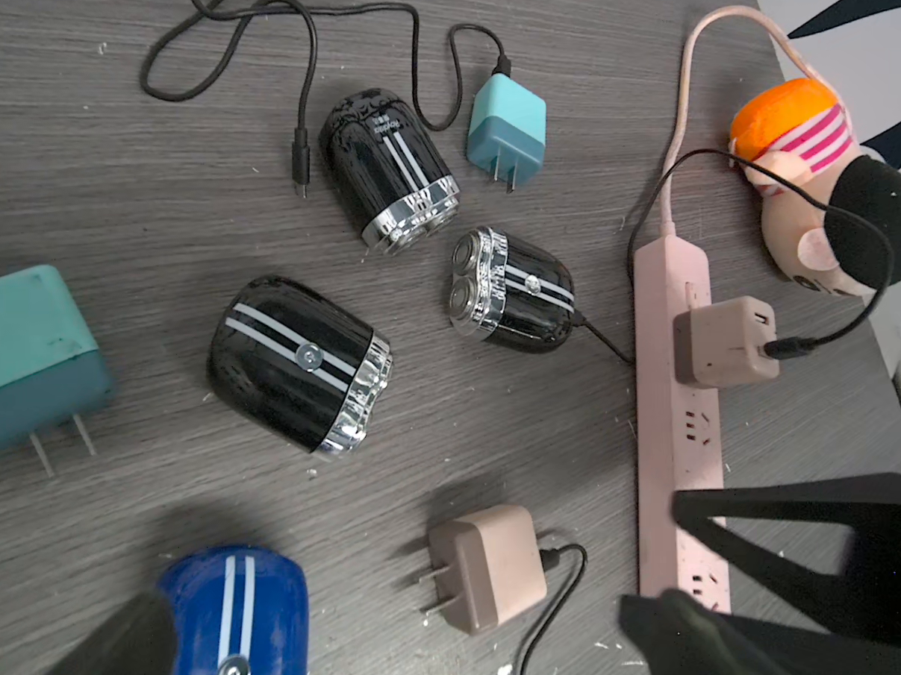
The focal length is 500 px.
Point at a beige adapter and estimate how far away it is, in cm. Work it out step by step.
Location: (727, 341)
Endpoints: (720, 302), (729, 386)
Size in pixels = sqrt((729 - 720)^2 + (386 - 302)^2) = 84 px
Actual size ≈ 4.5 cm
Depth = focal length * actual size / size in pixels = 500 * 4.5 / 84 = 26.8 cm
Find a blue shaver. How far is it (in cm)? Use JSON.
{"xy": [235, 651], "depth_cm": 15.8}
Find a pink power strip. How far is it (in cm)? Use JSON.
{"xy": [671, 403], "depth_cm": 29.9}
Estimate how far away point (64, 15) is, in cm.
21.1
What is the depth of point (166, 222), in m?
0.212
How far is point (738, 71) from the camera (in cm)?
48.3
